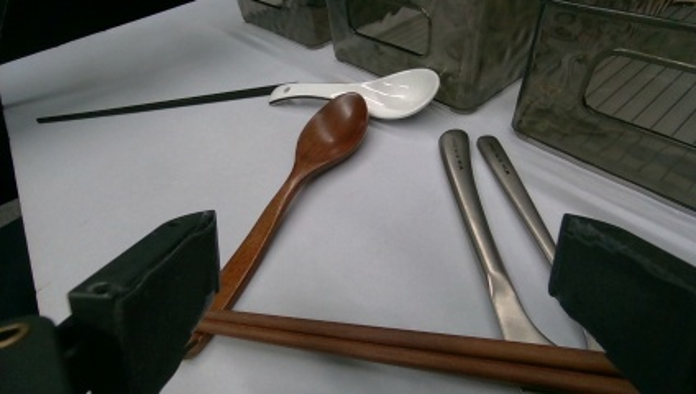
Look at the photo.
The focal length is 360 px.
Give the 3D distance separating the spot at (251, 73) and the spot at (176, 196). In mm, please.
around 156mm
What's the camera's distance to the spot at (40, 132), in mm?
around 311mm
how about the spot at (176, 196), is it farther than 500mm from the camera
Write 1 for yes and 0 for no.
0
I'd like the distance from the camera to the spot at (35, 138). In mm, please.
around 305mm
